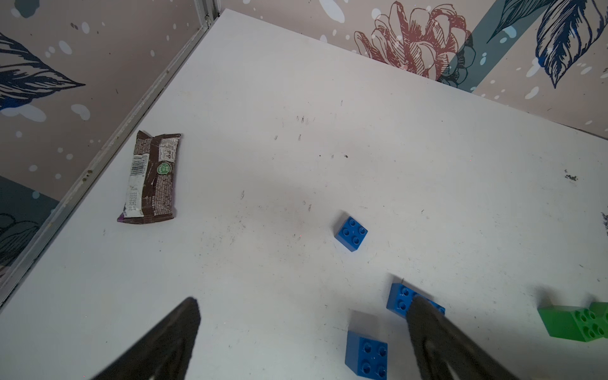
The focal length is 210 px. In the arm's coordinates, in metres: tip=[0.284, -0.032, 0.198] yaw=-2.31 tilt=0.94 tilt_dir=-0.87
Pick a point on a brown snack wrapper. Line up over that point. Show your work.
Brown snack wrapper: pixel (151, 177)
Where the gripper would land: (275, 300)
Error right in the image: about -0.173 m
Error up in the image: about 0.136 m
Image right, in the arm's axes = (cos(yaw), sin(yaw)) = (cos(-2.31), sin(-2.31)) = (-0.674, -0.739)
Image up, in the arm's axes = (-sin(yaw), cos(yaw)) = (0.739, -0.674)
Move = error right * image right + error up * image up = -0.173 * (-0.674, -0.739) + 0.136 * (0.739, -0.674) = (0.217, 0.036) m
New position = tip + move = (0.284, -0.032) + (0.217, 0.036) = (0.501, 0.004) m
Length of the move = sqrt(0.217^2 + 0.036^2) = 0.220 m
Already lined up (within 0.02 m)? 0.220 >= 0.02, so no
